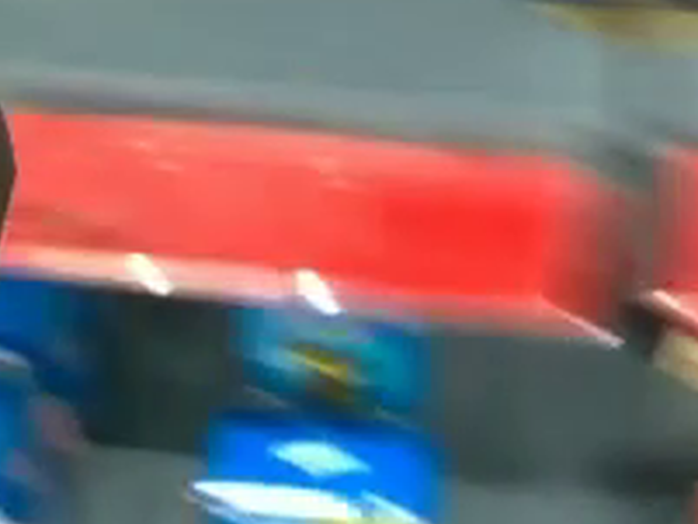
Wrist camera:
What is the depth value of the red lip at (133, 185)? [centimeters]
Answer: 25.2 centimeters
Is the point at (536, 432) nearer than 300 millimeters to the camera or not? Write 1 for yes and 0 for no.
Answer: 0
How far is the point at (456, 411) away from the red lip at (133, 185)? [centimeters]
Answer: 41.2 centimeters
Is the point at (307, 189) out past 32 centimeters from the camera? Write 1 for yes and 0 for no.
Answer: 0
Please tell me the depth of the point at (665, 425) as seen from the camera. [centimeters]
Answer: 62.8 centimeters
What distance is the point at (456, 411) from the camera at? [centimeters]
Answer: 63.6 centimeters
